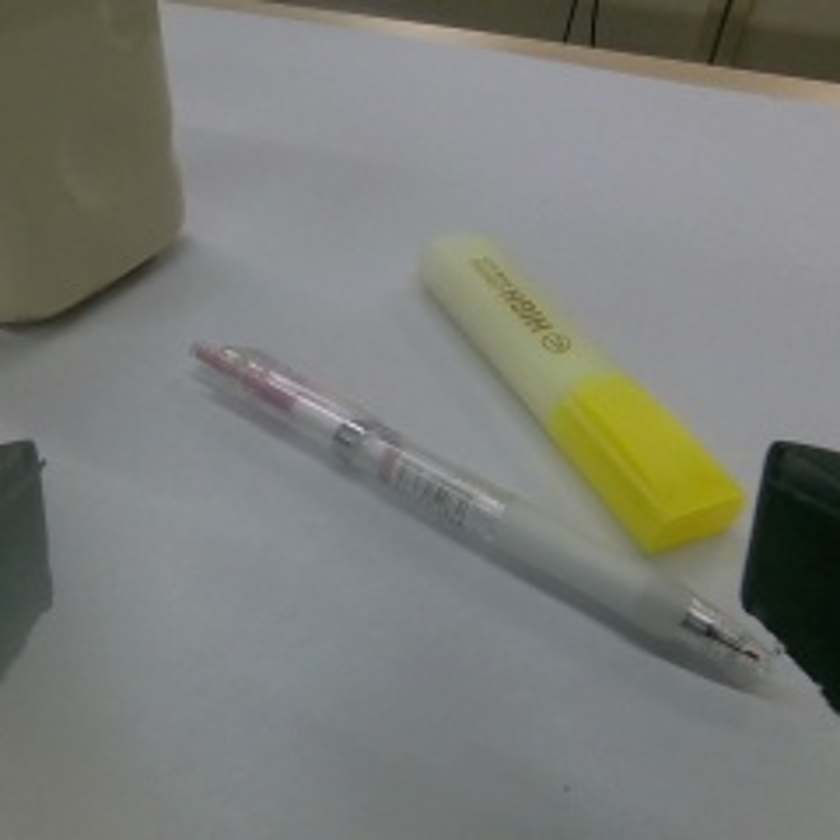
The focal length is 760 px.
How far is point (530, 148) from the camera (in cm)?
31.1
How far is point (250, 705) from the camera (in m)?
0.14
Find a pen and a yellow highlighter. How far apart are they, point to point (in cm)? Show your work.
Pen: at (621, 589), depth ~ 14.7 cm
Yellow highlighter: at (673, 498), depth ~ 15.5 cm
Offset across the image ~ 2.2 cm
Depth offset = 15.5 - 14.7 = 0.8 cm
Total distance = sqrt(offset across the image**2 + depth offset**2) = sqrt(2.2**2 + 0.8**2) = 2.3 cm
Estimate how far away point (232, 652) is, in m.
0.15
